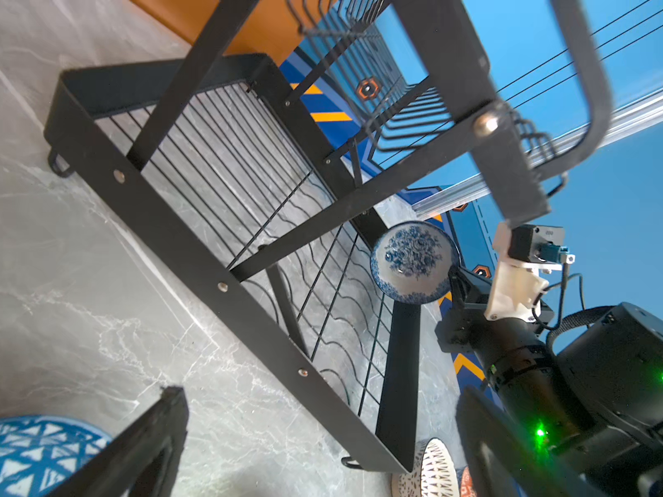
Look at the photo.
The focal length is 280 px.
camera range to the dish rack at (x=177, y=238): 19.6 centimeters
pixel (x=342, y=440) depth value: 27.5 centimeters
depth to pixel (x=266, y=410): 27.1 centimeters
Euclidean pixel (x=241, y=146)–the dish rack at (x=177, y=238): 18.8 centimeters
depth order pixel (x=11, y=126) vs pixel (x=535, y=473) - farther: pixel (x=11, y=126)
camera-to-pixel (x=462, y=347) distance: 30.7 centimeters
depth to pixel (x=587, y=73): 9.9 centimeters
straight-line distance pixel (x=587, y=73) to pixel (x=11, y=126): 32.5 centimeters
